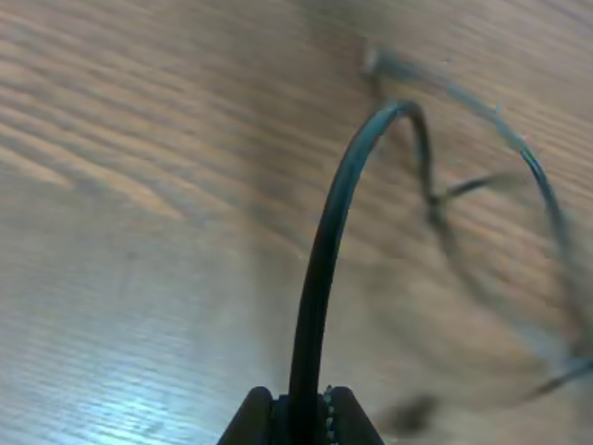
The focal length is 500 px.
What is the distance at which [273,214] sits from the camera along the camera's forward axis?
0.905ft

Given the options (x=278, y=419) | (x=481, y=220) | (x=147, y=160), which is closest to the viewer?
(x=278, y=419)

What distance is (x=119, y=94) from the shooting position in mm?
273

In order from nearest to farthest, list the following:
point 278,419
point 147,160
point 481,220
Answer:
point 278,419, point 147,160, point 481,220

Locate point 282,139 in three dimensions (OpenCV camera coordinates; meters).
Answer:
(-0.008, -0.046, 0.282)

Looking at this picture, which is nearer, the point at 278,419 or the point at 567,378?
the point at 278,419

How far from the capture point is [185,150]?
0.274m

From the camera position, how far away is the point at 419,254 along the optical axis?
28.5 centimetres

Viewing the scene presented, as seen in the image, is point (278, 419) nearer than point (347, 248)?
Yes

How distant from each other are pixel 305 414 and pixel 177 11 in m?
0.260

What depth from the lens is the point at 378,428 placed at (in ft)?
0.884

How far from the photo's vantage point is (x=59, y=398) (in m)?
0.250

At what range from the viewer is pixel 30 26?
0.889ft

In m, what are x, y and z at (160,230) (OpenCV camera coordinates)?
(-0.072, 0.004, 0.267)

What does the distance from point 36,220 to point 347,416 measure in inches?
9.13

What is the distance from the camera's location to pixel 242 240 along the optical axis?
27.2 cm

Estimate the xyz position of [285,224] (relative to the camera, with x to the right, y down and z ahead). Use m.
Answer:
(-0.006, 0.001, 0.276)

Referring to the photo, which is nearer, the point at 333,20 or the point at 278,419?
the point at 278,419

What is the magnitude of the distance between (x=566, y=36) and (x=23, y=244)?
0.340 metres

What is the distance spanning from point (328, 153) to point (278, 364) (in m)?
0.120

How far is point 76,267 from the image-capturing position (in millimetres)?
259

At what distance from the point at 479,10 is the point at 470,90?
0.171 feet

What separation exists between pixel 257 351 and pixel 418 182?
13.2cm
